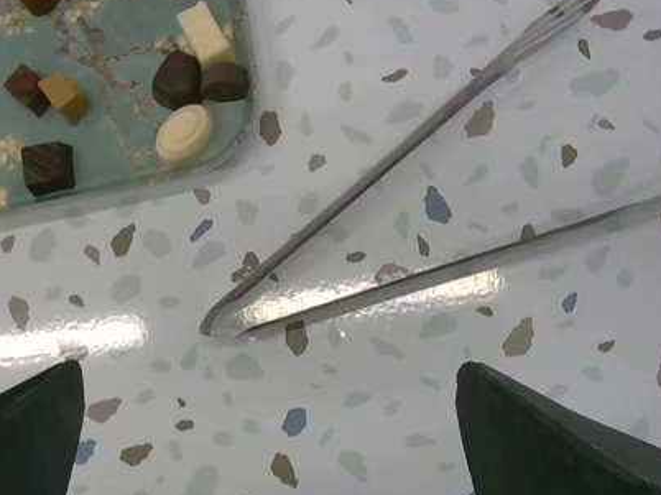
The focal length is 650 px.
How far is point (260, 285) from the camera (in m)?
0.357
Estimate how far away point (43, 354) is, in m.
0.371
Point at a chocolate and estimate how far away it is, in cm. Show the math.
Pixel: (175, 84)
Endpoints: (177, 51), (177, 109)
Size in pixels = 109 - 51 = 58 px
Real size ≈ 3.1 cm
Depth = focal length · real size / size in pixels = 650 · 3.1 / 58 = 34.7 cm
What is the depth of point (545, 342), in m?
0.330
